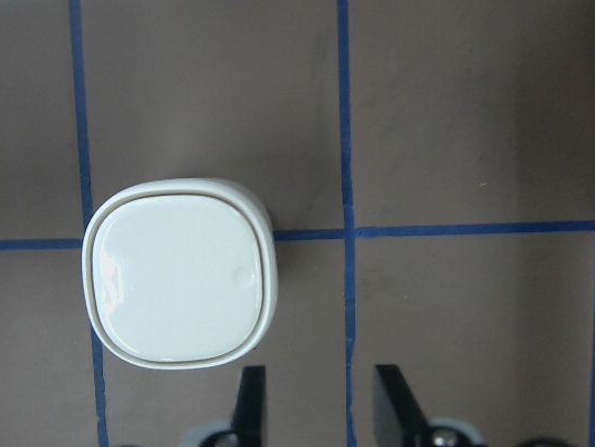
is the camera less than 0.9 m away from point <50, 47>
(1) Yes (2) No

(1)

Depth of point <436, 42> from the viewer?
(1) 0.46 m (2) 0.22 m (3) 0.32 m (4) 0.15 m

(1)

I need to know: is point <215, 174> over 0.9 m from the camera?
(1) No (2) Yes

(1)

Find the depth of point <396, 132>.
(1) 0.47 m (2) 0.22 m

(1)

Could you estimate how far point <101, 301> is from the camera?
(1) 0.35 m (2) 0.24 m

(1)

